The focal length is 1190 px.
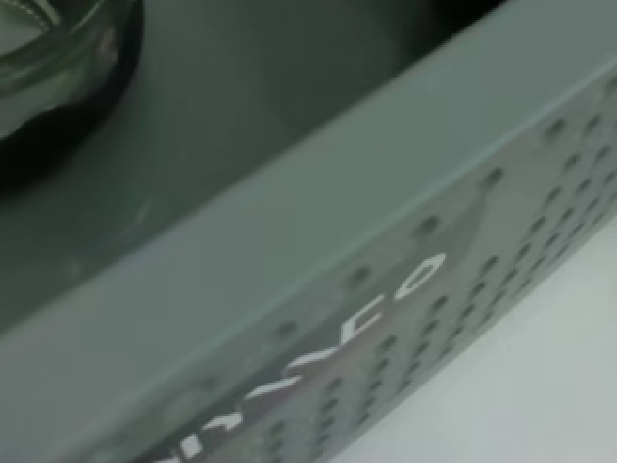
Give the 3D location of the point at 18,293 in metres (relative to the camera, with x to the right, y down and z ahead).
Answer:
(-0.061, 0.013, 0.253)

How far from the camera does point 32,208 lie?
0.261 metres

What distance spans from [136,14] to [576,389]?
0.401 feet

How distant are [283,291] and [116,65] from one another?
0.165 meters

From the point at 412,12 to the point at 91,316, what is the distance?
207 millimetres

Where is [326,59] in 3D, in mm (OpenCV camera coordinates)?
(4, -40, 279)

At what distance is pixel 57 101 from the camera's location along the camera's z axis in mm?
238

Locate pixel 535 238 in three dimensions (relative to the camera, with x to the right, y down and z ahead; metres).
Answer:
(0.037, 0.001, 0.192)

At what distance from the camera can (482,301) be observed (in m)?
0.204

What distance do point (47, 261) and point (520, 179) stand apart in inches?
5.46

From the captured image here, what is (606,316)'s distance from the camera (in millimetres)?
261

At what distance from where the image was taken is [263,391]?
143 mm

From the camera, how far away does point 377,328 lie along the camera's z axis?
158mm

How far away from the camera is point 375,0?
0.286m

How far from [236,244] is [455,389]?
0.544ft

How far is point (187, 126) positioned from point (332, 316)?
141 millimetres

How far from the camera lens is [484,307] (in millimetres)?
211

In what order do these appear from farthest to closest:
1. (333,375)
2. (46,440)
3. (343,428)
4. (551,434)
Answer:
(551,434) > (343,428) > (333,375) > (46,440)

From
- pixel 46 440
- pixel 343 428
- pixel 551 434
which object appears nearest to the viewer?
pixel 46 440

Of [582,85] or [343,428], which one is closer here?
[582,85]

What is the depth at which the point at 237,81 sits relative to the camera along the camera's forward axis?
27.6 centimetres

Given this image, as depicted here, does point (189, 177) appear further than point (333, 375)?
Yes
